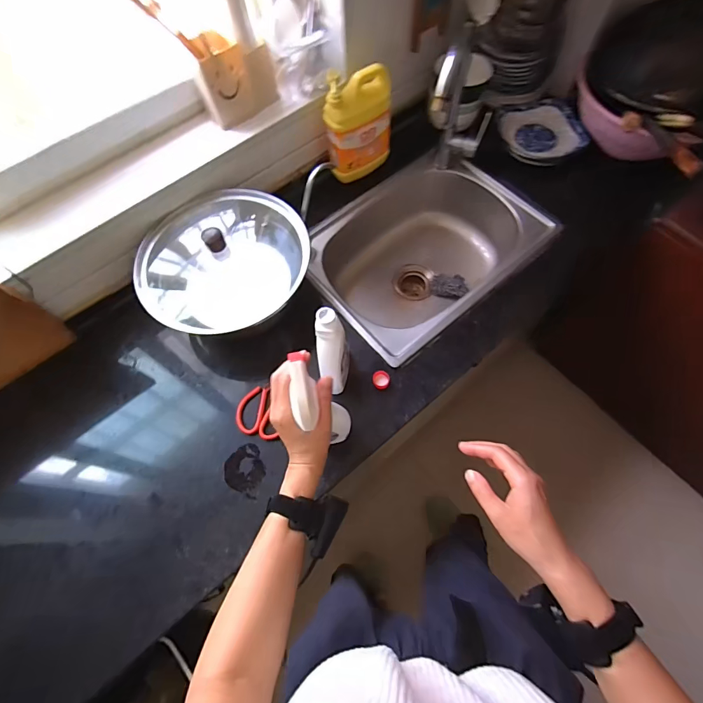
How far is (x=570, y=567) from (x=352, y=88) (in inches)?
33.23

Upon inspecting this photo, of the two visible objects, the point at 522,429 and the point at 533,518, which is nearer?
the point at 533,518

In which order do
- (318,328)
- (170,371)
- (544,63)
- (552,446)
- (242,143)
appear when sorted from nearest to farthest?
(318,328) < (242,143) < (544,63) < (552,446) < (170,371)

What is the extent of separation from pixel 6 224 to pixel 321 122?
63.1 cm

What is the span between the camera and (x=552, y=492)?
138.3 centimetres

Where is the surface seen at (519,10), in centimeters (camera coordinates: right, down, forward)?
(35.5, -72.0, 83.6)

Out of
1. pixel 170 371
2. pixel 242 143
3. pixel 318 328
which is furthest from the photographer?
pixel 170 371

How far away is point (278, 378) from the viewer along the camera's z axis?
47.8 cm

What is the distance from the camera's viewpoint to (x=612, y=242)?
1.212 m

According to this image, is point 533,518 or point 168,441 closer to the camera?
point 533,518

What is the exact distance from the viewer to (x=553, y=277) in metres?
1.432

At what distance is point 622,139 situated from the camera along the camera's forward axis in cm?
84.4

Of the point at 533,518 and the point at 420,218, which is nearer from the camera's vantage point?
the point at 533,518

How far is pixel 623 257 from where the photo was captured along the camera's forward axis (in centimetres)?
114.3

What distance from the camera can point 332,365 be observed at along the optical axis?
0.668 meters

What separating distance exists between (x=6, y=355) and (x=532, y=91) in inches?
50.64

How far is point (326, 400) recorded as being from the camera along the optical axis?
0.468 meters

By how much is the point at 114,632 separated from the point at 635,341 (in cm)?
140.0

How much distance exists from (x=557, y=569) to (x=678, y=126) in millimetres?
817

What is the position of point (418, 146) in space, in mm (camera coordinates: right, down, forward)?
(167, -505, 981)

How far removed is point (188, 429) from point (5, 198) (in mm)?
1208

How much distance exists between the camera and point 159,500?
0.693 meters

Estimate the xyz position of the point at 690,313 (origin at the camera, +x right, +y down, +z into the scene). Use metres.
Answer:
(0.836, -0.092, 0.973)
